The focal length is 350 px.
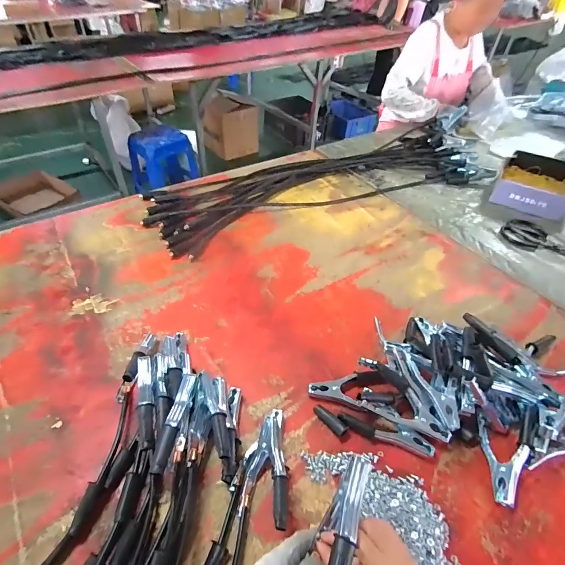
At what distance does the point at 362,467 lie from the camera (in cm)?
38.5

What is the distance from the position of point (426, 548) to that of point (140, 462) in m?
0.406

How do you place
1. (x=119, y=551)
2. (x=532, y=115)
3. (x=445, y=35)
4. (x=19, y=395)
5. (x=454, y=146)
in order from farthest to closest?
1. (x=532, y=115)
2. (x=445, y=35)
3. (x=454, y=146)
4. (x=19, y=395)
5. (x=119, y=551)

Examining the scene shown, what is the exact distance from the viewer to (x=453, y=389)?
0.558 metres

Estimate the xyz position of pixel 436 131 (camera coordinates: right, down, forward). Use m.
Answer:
(0.537, -0.525, 1.278)

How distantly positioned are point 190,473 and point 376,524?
253mm

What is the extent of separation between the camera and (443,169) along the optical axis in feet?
4.068

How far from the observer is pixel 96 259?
0.871 meters

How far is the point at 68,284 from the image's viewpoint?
0.782 metres

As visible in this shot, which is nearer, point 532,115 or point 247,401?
point 247,401

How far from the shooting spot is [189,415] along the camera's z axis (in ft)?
1.658

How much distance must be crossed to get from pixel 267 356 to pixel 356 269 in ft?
1.108

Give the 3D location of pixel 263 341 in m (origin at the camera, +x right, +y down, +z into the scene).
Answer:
(-0.040, 0.120, 0.690)

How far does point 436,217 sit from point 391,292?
0.389 m

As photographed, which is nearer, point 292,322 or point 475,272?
point 292,322

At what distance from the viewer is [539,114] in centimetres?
169.5

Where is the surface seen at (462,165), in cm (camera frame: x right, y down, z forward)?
(61.2, -39.6, 124.8)

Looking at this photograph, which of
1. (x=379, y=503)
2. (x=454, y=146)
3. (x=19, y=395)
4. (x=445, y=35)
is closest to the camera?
(x=379, y=503)

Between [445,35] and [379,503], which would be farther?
[445,35]

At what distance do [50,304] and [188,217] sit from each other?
1.356 ft

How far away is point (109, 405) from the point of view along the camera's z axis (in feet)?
1.861

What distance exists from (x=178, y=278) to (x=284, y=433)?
44.1 centimetres

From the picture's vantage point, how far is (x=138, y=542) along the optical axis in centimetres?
42.4
